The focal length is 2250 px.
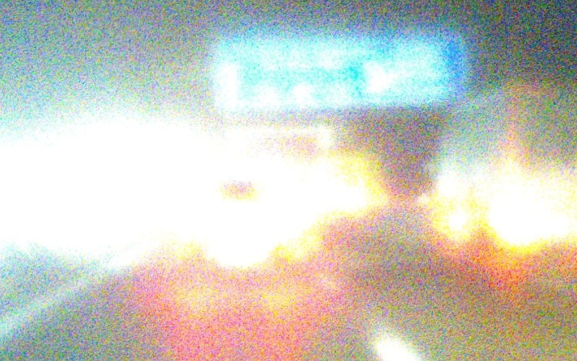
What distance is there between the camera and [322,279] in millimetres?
33029

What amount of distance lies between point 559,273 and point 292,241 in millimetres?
19209

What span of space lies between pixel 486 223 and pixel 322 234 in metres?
29.2

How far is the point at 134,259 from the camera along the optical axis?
33.0 m

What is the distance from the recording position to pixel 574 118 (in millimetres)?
51125

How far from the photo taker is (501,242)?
5146 cm

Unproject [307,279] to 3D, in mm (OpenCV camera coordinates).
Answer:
(280, 1442, 33003)

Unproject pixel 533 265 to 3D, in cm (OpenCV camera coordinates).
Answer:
(558, 192, 5134)

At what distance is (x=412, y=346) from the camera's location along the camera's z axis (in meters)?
20.8

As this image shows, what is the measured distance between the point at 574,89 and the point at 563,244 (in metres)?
3.49

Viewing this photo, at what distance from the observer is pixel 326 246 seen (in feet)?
108

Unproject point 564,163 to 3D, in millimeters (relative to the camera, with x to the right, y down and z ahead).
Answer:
(6237, -381, 51122)

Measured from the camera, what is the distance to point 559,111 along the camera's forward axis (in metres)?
51.1

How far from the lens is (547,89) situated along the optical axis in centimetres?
5114

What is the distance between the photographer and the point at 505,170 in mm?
51177
